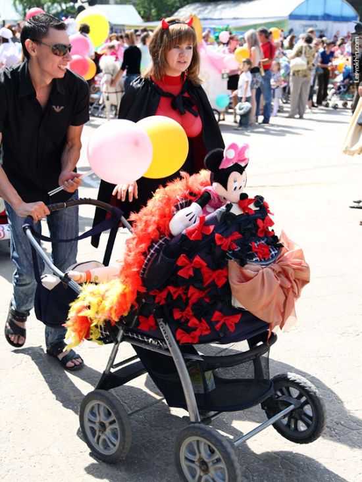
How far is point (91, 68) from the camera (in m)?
8.180
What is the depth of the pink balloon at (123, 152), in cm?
285.9
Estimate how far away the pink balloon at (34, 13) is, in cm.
633.6
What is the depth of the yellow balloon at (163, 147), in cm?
318.8
